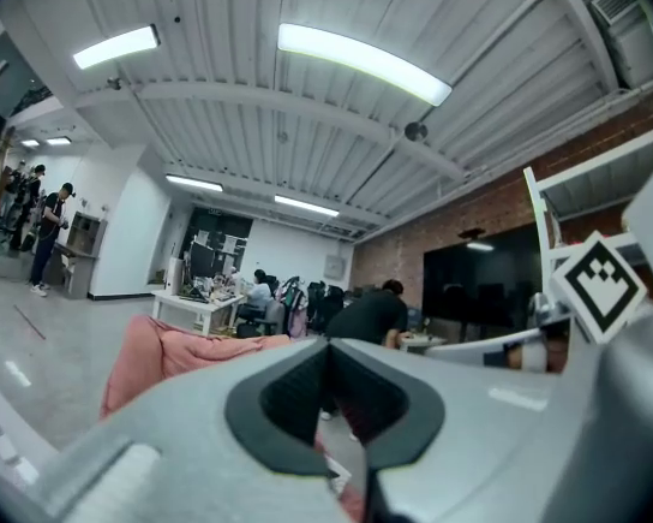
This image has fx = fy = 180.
Q1. Camera distance of the armchair at column 163, row 352?
1. 4.12 m
2. 0.46 m
3. 1.99 m
4. 0.96 m
A1. 2

Q2. What's the camera's distance to point column 154, row 224?
1. 2.86 m
2. 16.54 m
3. 5.13 m
4. 9.21 m
A2. 1

Q3. How far is point column 193, row 278 from where the picture was taken?
1. 3.38 m
2. 1.64 m
A3. 2

Q4. Which one is closer to the lens, point column 420, row 143 or point column 345, row 212, in this image?
1. point column 345, row 212
2. point column 420, row 143
A4. 2

Q5. which is nearer, point column 276, row 237 or point column 457, row 140
1. point column 276, row 237
2. point column 457, row 140
A5. 2

Q6. distance between the armchair at column 163, row 352 and point column 457, row 140?
1. 2.95 m
2. 1.61 m
A6. 1

Q7. Estimate the distance from the camera to point column 449, row 191.
1. 4.02 m
2. 2.26 m
A7. 2

